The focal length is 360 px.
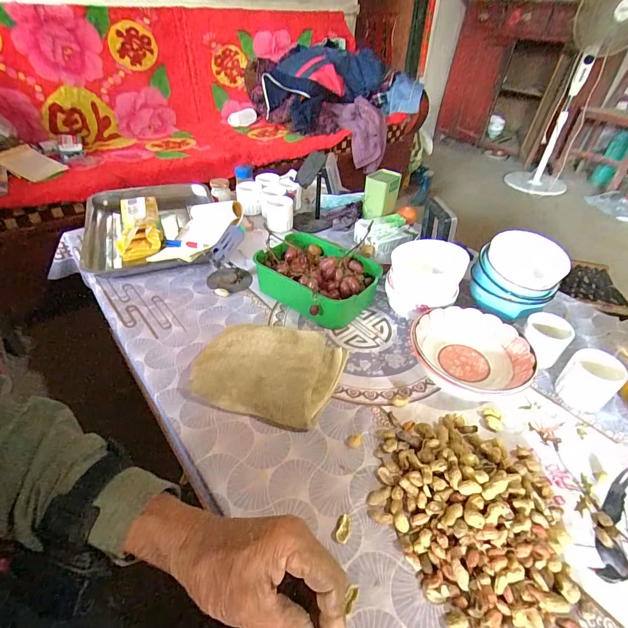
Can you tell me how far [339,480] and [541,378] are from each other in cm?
36.2

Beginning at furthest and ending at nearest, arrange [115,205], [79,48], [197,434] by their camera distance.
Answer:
[79,48] > [115,205] > [197,434]

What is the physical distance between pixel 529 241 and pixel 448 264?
138 mm

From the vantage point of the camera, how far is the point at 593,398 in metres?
0.524

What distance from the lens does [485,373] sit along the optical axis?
555 mm

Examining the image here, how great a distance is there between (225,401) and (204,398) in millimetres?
34

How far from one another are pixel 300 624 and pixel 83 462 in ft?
0.656

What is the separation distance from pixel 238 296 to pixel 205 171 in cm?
91.9

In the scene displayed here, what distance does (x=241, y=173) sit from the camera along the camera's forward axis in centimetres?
103.3

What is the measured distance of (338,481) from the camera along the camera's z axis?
1.436 ft

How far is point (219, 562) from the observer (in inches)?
9.69

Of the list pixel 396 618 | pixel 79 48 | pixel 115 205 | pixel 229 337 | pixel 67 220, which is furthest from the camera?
pixel 79 48

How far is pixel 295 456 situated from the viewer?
0.462 meters

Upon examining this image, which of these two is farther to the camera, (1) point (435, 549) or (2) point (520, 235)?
(2) point (520, 235)

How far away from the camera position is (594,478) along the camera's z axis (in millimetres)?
450

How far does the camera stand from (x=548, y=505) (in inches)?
16.19

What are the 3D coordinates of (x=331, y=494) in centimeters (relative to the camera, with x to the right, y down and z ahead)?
(2.1, 21.1, 42.6)

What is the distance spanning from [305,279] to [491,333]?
1.032 feet

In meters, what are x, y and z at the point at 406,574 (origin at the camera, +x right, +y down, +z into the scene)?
(0.093, 0.262, 0.367)

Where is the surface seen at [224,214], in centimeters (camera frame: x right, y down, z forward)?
(-20.2, -22.5, 81.9)

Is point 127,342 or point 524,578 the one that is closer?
point 524,578

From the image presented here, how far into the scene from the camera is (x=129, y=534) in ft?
0.874
